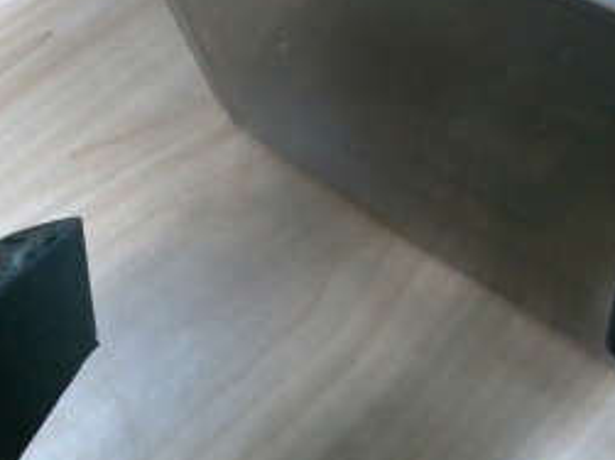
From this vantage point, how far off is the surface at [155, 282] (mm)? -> 164 mm
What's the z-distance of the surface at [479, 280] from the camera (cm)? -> 15.8 cm
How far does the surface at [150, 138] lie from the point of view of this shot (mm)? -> 186 mm
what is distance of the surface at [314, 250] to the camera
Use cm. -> 16.5 cm
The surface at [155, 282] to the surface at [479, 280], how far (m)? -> 0.098 m
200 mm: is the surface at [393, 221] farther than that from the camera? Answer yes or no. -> No
